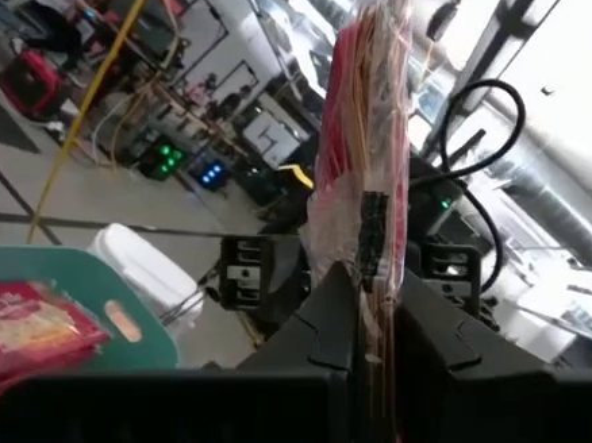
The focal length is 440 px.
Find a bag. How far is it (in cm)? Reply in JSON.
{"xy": [31, 84], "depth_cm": 340.3}
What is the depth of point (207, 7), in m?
4.805
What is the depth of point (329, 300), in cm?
8.2
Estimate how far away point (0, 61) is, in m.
3.722
